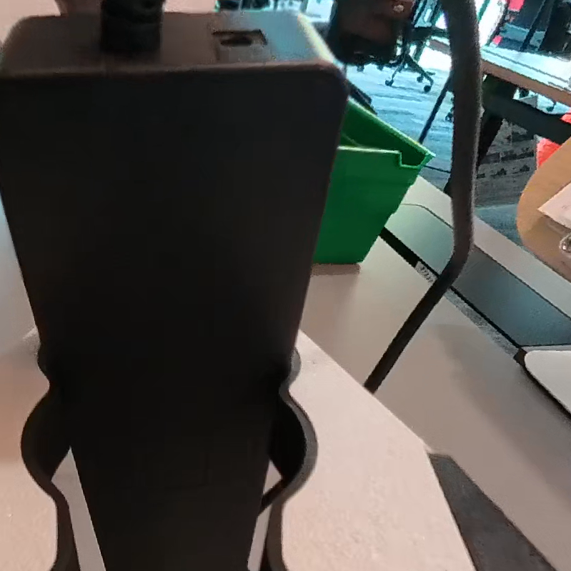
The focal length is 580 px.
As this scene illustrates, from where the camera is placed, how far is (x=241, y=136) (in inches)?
3.13

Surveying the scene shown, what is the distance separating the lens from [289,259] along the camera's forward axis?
9.5 centimetres

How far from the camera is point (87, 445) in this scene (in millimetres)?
112

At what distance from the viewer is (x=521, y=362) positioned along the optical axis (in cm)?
48.0

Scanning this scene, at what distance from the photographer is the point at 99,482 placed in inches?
4.67
